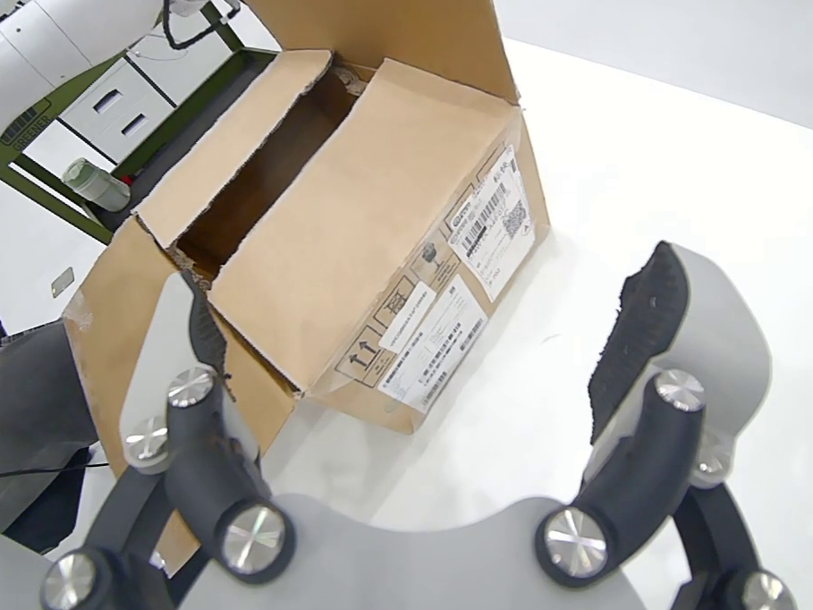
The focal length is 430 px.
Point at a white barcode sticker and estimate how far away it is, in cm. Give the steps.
Pixel: (445, 334)
Edge pixels: (399, 401), (472, 296)
Size in pixels = sqrt((472 - 399)^2 + (401 - 296)^2) = 128 px
True size: about 10.0 cm
Depth = focal length * true size / size in pixels = 430 * 10.0 / 128 = 33.6 cm
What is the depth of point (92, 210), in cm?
106.4
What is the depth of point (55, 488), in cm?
62.6
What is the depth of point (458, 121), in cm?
29.2
